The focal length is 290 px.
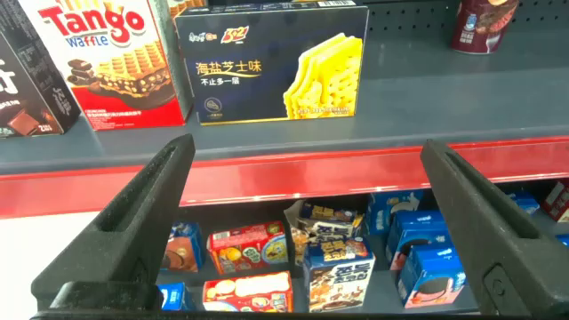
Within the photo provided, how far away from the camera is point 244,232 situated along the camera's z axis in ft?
1.837

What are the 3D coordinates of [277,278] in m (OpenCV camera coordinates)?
(-0.014, 0.195, 0.494)

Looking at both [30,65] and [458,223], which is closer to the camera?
[458,223]

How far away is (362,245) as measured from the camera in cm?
48.9

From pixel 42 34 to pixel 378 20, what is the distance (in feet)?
1.444

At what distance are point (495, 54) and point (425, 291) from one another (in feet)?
1.280

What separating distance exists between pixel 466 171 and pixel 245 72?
199 mm

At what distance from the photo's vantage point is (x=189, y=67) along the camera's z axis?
25.3 cm

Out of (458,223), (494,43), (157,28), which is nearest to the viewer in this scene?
(458,223)

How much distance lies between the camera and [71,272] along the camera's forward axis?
6.4 centimetres

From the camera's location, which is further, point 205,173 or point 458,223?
point 205,173

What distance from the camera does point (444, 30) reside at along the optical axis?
0.492 m

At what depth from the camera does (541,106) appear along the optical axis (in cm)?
29.8

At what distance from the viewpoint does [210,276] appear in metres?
0.589

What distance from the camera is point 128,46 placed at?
0.244m

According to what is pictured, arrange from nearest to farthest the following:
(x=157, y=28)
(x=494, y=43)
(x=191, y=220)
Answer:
(x=157, y=28) < (x=494, y=43) < (x=191, y=220)

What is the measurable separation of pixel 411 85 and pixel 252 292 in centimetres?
39.2

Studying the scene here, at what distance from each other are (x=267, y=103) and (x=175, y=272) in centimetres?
47.2

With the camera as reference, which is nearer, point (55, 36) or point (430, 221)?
point (55, 36)

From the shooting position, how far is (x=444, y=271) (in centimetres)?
47.2

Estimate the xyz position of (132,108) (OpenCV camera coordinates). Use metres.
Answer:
(-0.148, -0.053, 0.278)

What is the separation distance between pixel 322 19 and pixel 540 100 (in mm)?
257

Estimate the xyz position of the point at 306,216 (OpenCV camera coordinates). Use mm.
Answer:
(36, 94, 521)
